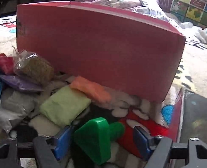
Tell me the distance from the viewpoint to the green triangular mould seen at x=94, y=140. about 11.7 cm
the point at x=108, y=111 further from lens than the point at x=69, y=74 no
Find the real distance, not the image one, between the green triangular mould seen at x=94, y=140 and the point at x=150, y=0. about 133.3 cm
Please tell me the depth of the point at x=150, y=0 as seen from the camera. about 114.9 cm
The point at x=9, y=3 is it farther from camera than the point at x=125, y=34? yes
